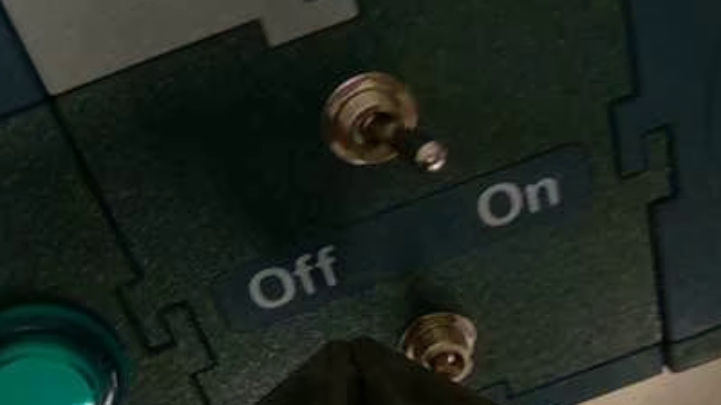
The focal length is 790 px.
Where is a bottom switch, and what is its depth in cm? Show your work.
Pixel: (441, 340)
Opposite edges: (408, 323), (475, 356)
Apparent size = sqrt((475 - 408)^2 + (356 - 323)^2) = 75 px
Real size: about 1.5 cm
Depth = focal length * real size / apparent size = 790 * 1.5 / 75 = 15.8 cm
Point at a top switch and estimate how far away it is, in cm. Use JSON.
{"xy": [373, 125], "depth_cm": 13.6}
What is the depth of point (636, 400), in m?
0.301
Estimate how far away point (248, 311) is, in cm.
15.5
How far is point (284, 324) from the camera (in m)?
0.158
